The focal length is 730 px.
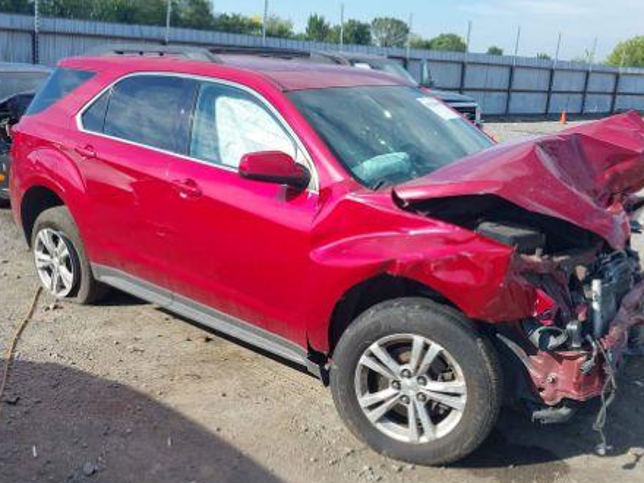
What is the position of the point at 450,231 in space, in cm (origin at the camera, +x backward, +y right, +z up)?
(-337, 59, 4)

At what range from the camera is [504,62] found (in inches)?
1160

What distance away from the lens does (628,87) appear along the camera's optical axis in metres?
35.7

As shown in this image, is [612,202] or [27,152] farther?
[27,152]

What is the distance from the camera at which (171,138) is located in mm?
4468

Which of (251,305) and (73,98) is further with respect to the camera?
(73,98)

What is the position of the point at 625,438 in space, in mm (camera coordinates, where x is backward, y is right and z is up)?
(-4010, 1651, -1071)

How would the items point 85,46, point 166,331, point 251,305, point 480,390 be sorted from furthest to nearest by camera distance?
1. point 85,46
2. point 166,331
3. point 251,305
4. point 480,390

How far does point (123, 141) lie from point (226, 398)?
1.81 m

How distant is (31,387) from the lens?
4.25 m

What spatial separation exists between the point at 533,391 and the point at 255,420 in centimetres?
149

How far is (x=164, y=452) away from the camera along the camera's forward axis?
3644 millimetres

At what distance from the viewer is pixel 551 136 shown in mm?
4228

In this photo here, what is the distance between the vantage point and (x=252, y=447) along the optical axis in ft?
12.3

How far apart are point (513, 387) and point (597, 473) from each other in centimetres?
66

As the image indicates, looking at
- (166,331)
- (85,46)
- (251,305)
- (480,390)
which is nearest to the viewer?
(480,390)

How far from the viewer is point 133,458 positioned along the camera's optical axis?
11.7 ft

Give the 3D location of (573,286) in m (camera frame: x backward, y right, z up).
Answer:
(-3.65, 1.24, -0.22)

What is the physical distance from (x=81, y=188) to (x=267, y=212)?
1.73 meters

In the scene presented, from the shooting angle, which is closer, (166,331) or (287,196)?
(287,196)

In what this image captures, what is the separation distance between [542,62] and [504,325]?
30053 mm

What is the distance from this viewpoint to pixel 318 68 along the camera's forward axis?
4.83 metres

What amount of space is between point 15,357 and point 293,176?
7.53 feet
